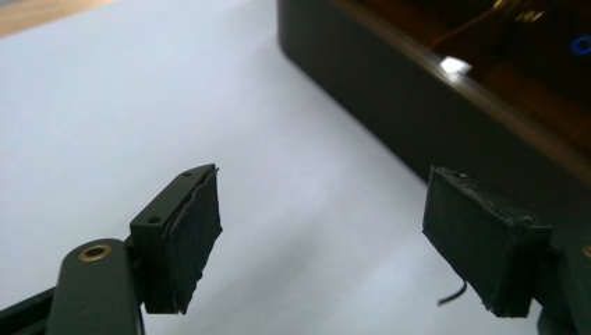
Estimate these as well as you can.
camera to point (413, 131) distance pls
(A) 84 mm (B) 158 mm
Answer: B
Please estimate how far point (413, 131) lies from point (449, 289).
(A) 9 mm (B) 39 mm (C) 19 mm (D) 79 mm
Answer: D
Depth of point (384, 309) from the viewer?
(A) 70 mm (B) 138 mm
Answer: B
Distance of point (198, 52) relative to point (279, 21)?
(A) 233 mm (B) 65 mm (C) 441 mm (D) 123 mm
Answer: B
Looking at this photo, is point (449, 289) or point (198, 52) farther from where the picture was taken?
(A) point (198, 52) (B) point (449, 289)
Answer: A
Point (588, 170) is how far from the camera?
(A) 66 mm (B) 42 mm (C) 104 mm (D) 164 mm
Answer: C
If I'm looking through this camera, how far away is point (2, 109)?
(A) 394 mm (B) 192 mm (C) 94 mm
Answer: B
